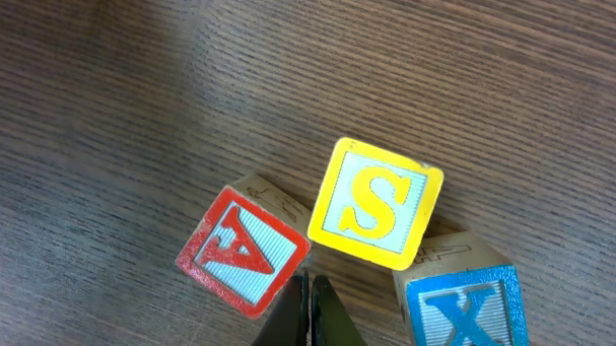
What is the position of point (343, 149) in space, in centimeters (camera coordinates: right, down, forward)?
(0.9, -0.6, 8.6)

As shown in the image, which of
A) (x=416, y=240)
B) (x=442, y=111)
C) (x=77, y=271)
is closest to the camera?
(x=416, y=240)

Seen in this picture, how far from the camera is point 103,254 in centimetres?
13.0

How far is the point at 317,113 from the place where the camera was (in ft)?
0.38

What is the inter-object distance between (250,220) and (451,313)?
0.06 meters

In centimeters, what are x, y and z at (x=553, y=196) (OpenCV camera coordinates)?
(8.4, 0.8, 11.1)

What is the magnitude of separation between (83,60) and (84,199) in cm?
5.3

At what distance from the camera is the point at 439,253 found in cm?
10.1

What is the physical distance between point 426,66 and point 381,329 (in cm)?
9.6

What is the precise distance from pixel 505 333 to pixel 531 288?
0.124 feet

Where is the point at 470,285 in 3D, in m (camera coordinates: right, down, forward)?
(0.043, 0.030, 0.087)

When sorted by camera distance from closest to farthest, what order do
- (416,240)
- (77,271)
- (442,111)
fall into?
(416,240) < (442,111) < (77,271)

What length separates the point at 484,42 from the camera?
10.7cm

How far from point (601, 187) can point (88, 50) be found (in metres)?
0.19

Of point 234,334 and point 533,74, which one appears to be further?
point 234,334

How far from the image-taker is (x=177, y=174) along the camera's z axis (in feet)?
0.40

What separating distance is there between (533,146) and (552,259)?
40 mm

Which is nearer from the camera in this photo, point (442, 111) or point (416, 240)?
point (416, 240)

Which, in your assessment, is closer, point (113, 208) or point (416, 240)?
point (416, 240)

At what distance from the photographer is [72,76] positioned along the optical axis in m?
0.12

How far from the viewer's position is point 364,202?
87mm

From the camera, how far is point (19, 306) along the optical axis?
0.447ft

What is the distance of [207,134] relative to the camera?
12.0 cm
